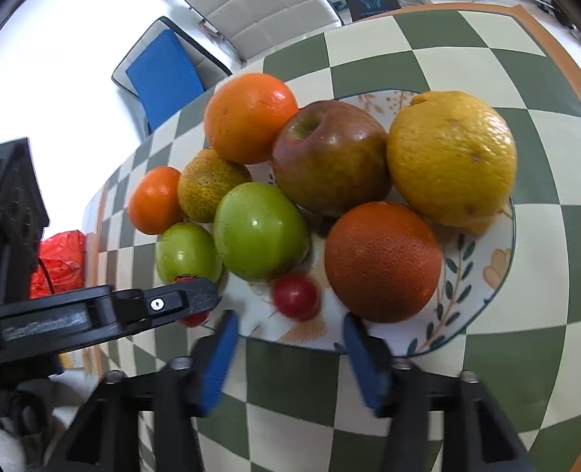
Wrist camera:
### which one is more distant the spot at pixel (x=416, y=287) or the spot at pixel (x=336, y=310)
That would be the spot at pixel (x=336, y=310).

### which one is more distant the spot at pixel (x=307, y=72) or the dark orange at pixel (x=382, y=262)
That would be the spot at pixel (x=307, y=72).

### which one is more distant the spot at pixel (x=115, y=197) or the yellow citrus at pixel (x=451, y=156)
That would be the spot at pixel (x=115, y=197).

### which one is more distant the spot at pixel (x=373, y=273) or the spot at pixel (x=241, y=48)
That would be the spot at pixel (x=241, y=48).

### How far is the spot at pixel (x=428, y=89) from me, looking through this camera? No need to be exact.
138 mm or so.

